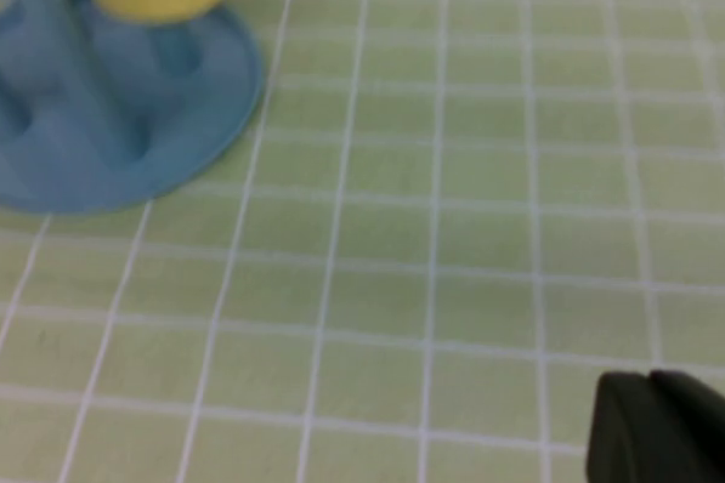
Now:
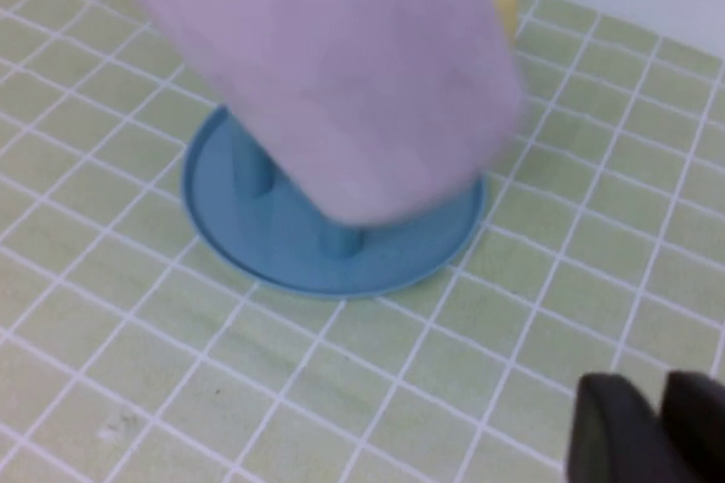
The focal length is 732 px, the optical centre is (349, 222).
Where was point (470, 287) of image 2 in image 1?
[275, 144]
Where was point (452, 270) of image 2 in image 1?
[252, 135]
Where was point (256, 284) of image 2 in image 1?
[48, 219]
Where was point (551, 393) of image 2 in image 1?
[384, 210]
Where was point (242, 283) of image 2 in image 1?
[32, 223]
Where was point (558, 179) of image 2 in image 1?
[328, 15]
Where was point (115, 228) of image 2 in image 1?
out of view
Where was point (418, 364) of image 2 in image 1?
[247, 232]
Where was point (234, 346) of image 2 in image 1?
[45, 287]
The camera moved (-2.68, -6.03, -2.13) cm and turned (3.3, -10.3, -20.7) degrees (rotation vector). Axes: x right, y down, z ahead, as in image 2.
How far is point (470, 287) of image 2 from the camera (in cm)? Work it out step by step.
In image 1: (275, 144)
Lens distortion: small
Corrected for the turn = (275, 144) rotated by (-3.3, 10.3, 20.7) degrees = (429, 188)
Shift in y = 188 - 287 = -99 px
Pixels from centre = 188 - 222 = -34 px
Depth = (focal length * move down - pixels from centre * move ahead) / shift = (732 * (-6.03) - (-34) * (-2.13)) / (-99) = (-4413.96 - 72.42) / (-99) = -4486.38 / (-99) = 45.3 cm
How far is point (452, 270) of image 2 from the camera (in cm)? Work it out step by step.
In image 1: (252, 135)
Lens distortion: small
Corrected for the turn = (252, 135) rotated by (-3.3, 10.3, 20.7) degrees = (411, 172)
Shift in y = 172 - 270 = -98 px
Pixels from centre = 172 - 222 = -50 px
Depth = (focal length * move down - pixels from centre * move ahead) / shift = (732 * (-6.03) - (-50) * (-2.13)) / (-98) = (-4413.96 - 106.5) / (-98) = -4520.46 / (-98) = 46.1 cm
